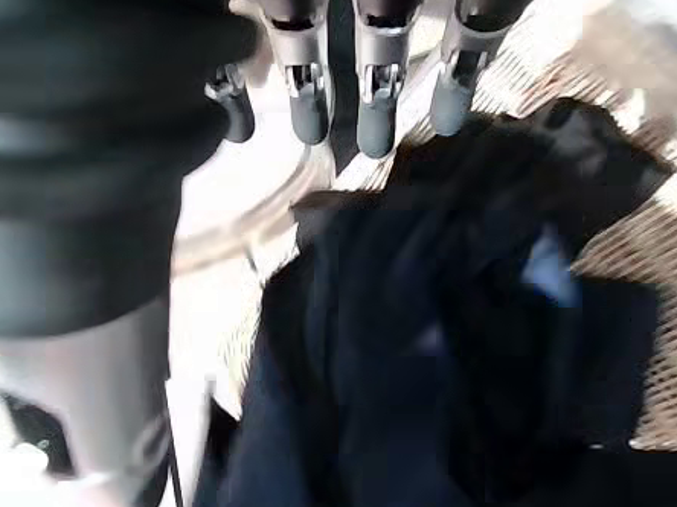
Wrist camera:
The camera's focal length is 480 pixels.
Input: How far off is point <482, 23> from point <551, 116> in inches?
Output: 7.0 in
Input: Looking at this photo, is point <55, 487> farther from the camera than point <64, 107>?
Output: yes
Input: Depth check: is point <558, 40> in front of point <482, 23> from the camera's point of view?
Output: no
Input: If I'm looking through this camera, how far away is point <551, 116> in inches?
Output: 10.3 in
Input: Looking at this photo, what's the depth of point <131, 376> in inches?
Output: 2.8 in
